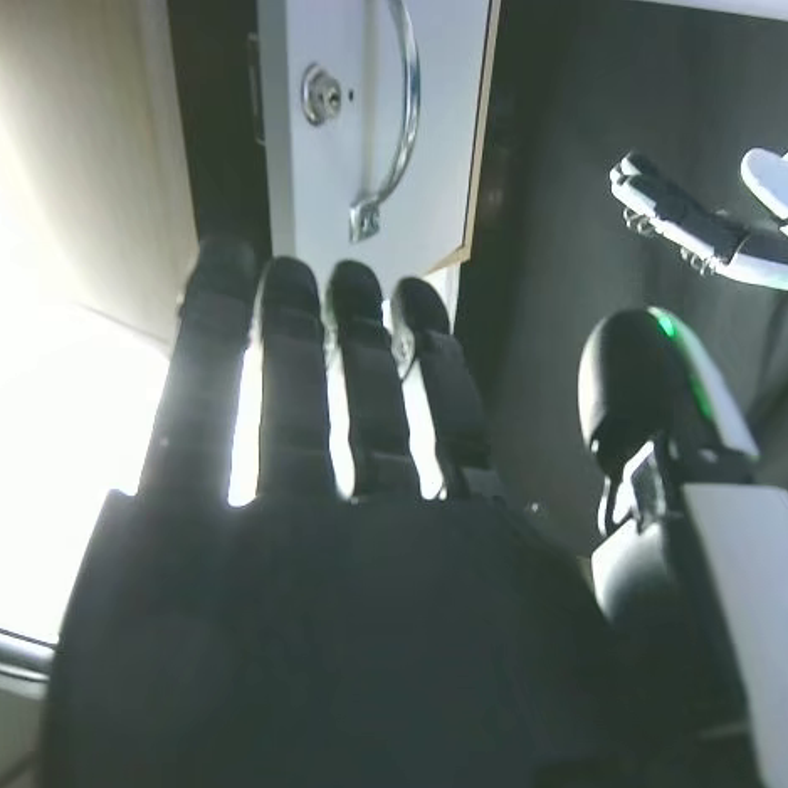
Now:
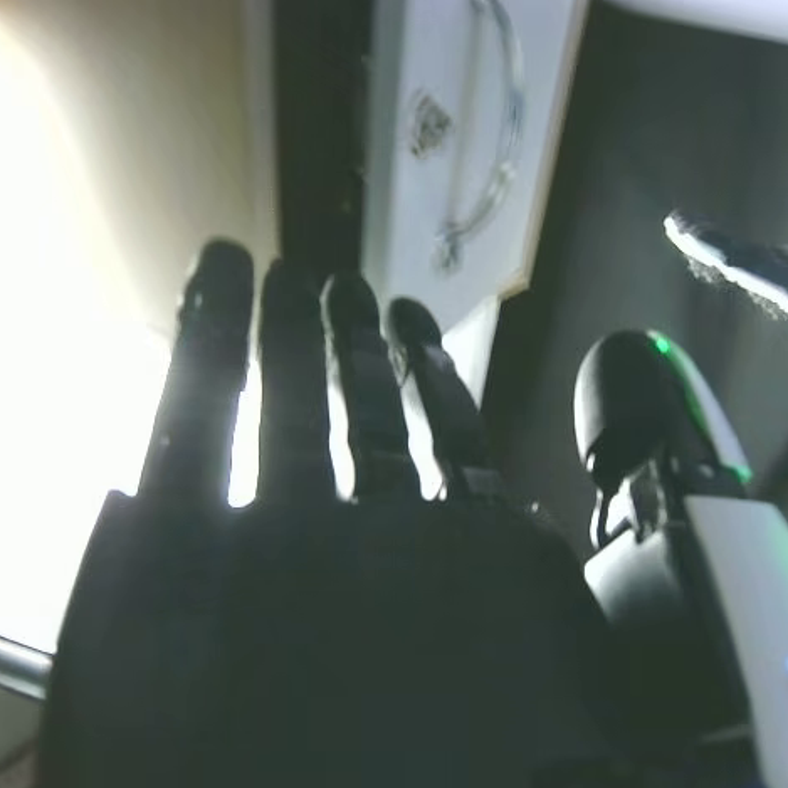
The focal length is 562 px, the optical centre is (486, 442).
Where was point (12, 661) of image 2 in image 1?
[10, 651]
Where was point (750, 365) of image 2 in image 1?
[711, 331]
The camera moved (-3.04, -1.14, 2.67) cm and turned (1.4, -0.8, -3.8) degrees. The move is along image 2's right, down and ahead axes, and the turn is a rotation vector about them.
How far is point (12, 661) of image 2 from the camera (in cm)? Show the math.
Same point in image 1: (10, 651)
Lens distortion: too large to triangulate
Depth by eye ≈ 34.9 cm
